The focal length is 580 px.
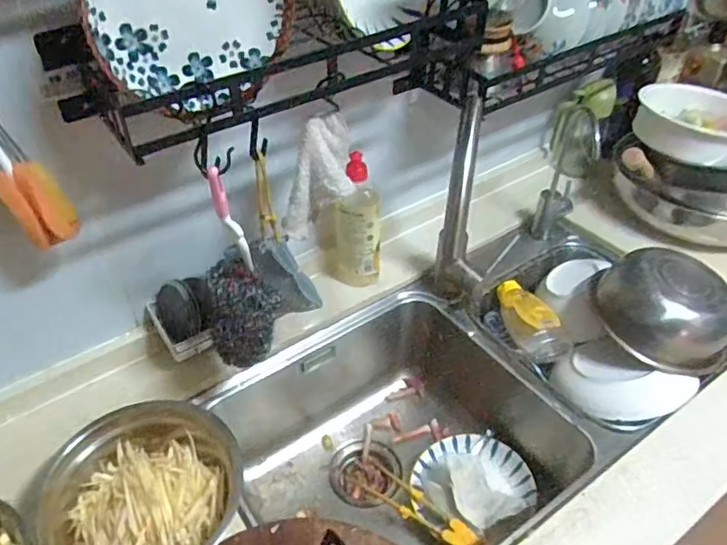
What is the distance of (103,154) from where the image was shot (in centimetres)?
63.9

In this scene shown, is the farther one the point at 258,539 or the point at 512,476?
the point at 512,476

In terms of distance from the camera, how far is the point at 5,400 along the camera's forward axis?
724 millimetres

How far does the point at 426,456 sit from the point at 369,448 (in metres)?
0.104

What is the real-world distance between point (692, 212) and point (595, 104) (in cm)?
26.6

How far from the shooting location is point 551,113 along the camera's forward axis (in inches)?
43.14

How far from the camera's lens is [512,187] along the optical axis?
1081 millimetres

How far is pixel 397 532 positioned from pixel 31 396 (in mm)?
537

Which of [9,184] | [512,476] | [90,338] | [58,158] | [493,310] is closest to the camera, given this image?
[9,184]

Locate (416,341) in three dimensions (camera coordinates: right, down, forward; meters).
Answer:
(0.087, 0.114, 0.965)

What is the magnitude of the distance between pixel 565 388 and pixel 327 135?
502 mm

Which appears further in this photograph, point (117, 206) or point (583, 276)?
point (583, 276)

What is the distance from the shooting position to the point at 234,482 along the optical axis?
63.8 cm

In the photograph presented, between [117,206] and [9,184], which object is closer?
[9,184]

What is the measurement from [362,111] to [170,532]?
600 mm

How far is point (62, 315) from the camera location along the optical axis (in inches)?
29.72

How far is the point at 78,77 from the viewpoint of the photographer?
0.564m

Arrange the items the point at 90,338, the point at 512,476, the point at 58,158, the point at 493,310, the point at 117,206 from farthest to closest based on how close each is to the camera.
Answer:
the point at 493,310
the point at 512,476
the point at 90,338
the point at 117,206
the point at 58,158

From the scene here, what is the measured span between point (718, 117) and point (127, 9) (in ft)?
3.072

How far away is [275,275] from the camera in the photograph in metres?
0.712

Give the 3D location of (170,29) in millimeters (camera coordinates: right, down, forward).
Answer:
(-176, -222, 520)

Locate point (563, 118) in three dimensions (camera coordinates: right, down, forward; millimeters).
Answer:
(367, -284, 1089)

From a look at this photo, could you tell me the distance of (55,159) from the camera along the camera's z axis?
607mm
